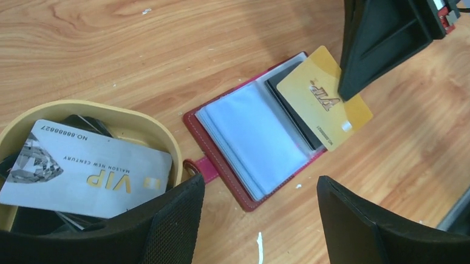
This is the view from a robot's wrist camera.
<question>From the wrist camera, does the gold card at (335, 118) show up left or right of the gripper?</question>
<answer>right</answer>
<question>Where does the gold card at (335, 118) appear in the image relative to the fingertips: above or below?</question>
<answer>above</answer>
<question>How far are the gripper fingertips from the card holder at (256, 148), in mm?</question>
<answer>90</answer>
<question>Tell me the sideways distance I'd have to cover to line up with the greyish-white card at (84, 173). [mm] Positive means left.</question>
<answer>+112</answer>
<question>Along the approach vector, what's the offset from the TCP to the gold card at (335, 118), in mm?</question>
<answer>97</answer>
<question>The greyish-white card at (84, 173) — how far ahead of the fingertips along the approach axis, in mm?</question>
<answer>10</answer>
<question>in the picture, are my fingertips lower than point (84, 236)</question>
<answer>no</answer>
